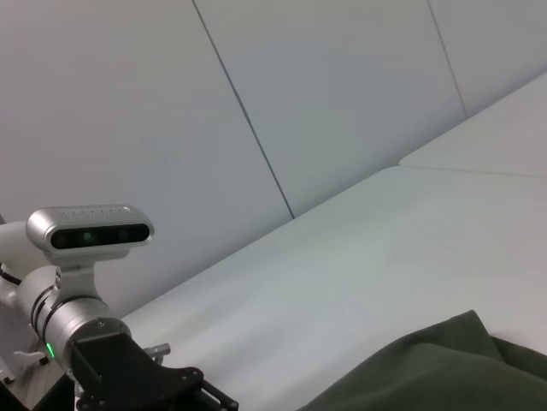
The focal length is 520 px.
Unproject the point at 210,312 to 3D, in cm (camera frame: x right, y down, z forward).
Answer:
(-8.9, 13.7, 68.3)

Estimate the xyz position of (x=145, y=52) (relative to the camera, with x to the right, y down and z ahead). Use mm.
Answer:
(-199, -233, 781)

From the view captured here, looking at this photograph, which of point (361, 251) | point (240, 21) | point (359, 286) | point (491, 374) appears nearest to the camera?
point (491, 374)

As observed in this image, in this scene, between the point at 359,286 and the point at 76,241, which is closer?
the point at 76,241

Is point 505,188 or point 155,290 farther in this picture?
point 155,290

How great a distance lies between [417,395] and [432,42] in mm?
734

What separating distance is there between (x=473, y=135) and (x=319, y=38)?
0.30m

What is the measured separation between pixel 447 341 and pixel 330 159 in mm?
546

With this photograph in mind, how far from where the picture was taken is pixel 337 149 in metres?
0.91

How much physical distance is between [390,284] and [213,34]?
0.49 m

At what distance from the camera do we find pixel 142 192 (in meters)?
0.82

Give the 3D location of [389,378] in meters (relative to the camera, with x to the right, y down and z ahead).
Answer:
(0.081, 0.125, 0.383)

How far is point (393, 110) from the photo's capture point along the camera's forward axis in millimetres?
930

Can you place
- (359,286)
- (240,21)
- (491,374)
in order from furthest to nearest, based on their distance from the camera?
1. (240,21)
2. (359,286)
3. (491,374)

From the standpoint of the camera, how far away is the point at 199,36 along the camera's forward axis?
801 mm

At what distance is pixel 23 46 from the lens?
0.72 m

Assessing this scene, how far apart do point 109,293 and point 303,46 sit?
1.669ft

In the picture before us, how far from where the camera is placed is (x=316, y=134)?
0.90 meters

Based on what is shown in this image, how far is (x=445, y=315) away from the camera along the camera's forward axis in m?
0.45

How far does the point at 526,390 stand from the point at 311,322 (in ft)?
0.80

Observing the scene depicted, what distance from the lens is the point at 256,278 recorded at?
2.353 feet

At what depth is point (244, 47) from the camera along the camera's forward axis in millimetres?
827

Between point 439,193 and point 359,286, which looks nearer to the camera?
point 359,286
